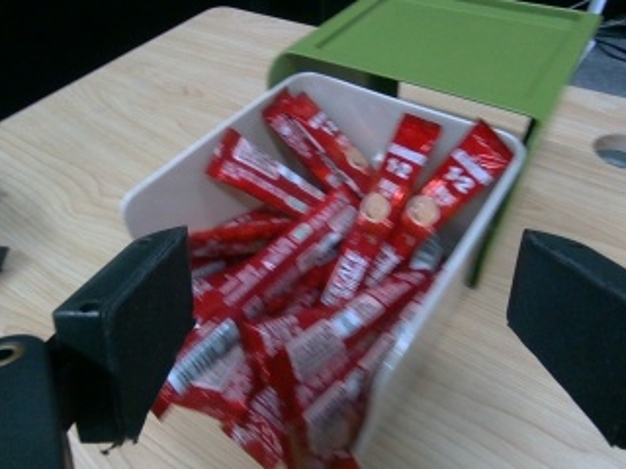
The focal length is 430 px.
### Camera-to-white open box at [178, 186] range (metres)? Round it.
Around 0.21 m.

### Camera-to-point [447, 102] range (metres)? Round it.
Around 0.42 m.

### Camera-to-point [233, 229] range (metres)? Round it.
Around 0.21 m.

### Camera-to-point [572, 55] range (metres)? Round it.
Around 0.21 m.

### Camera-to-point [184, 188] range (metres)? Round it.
Around 0.21 m.

